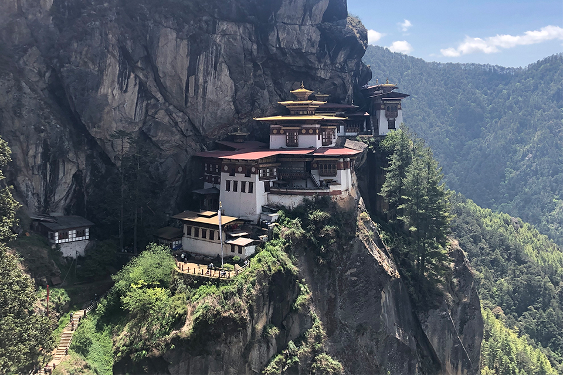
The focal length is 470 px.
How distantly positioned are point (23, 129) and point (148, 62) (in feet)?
52.6

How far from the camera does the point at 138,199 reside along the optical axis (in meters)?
50.1

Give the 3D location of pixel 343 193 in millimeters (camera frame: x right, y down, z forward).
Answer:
(7207, 711, 54188)

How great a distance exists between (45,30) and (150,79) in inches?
469

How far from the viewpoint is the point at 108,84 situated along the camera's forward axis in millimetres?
52062

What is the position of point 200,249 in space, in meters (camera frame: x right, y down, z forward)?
(-8.21, 6.25, 47.44)

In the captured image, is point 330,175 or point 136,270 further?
point 330,175

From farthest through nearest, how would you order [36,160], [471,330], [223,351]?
[471,330]
[36,160]
[223,351]

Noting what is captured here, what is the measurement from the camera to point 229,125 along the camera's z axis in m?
62.6

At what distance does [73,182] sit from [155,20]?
2117 cm

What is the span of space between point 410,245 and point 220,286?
31.0 metres

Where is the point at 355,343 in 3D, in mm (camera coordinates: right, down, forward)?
(7694, 16339, 49094)

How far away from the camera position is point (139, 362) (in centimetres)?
3816

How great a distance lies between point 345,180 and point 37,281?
33.6 m

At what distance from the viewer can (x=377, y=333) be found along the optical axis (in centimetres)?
5088

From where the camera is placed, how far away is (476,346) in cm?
6681

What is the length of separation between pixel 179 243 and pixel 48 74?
23070mm

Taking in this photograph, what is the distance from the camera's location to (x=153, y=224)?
5094 centimetres

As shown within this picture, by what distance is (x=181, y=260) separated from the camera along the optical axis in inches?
1828

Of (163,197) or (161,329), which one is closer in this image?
(161,329)

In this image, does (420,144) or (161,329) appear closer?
(161,329)

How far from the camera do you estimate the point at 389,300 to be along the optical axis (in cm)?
5378

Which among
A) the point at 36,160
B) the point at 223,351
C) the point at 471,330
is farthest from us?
the point at 471,330
